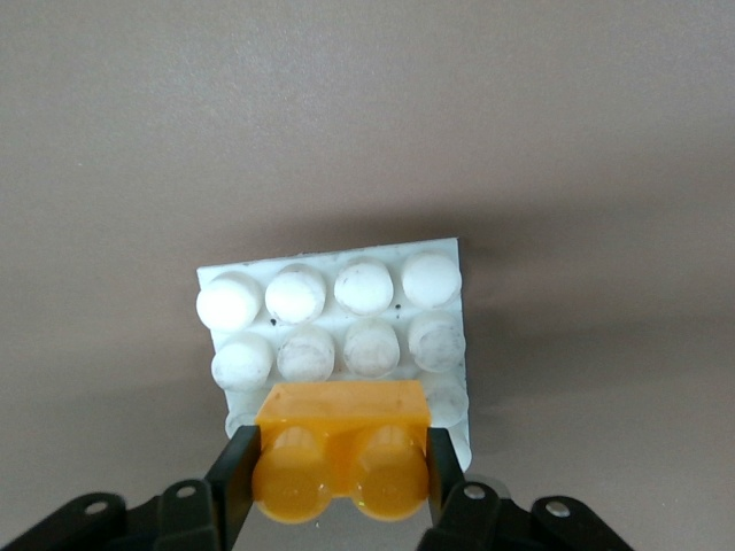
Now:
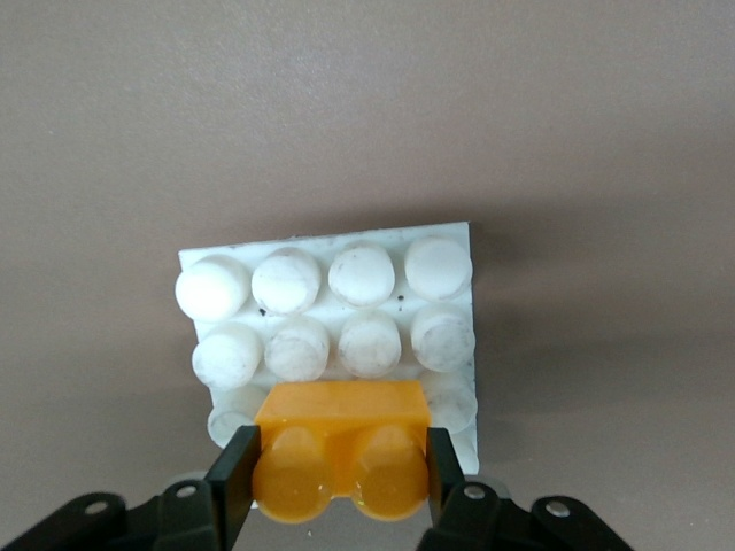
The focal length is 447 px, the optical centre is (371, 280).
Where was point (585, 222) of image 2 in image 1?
[561, 235]
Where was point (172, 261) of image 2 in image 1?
[191, 277]
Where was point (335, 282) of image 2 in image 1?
[341, 295]
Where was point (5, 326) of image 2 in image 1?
[35, 340]
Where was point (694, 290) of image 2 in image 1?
[658, 294]
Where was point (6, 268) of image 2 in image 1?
[37, 286]
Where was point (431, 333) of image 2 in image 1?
[426, 338]
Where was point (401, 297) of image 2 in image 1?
[398, 306]
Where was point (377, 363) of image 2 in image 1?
[378, 365]
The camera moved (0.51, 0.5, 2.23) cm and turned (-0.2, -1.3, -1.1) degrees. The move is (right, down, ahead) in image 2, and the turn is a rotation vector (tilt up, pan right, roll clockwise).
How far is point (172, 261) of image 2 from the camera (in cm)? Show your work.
Same point in image 1: (191, 277)
Lens distortion: small
With the camera's turn undone = (191, 277) rotated by (0.2, 1.3, 1.1) degrees = (203, 272)
Disparity in x = 203 - 172 = 31 px
Pixels from centre = 203 - 371 = -168 px
Depth = (focal length * move right - pixels from centre * move ahead) / disparity = (447 * 0.51 - (-168) * 2.23) / 31 = (227.97 - (-374.64)) / 31 = 602.61 / 31 = 19.4 cm
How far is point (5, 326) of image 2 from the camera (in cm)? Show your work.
Same point in image 1: (35, 340)
Lens distortion: small
With the camera's turn undone = (35, 340) rotated by (0.2, 1.3, 1.1) degrees = (50, 331)
Disparity in x = 50 - 5 = 45 px
Pixels from centre = 50 - 371 = -321 px
Depth = (focal length * move right - pixels from centre * move ahead) / disparity = (447 * 0.51 - (-321) * 2.23) / 45 = (227.97 - (-715.83)) / 45 = 943.8 / 45 = 21.0 cm
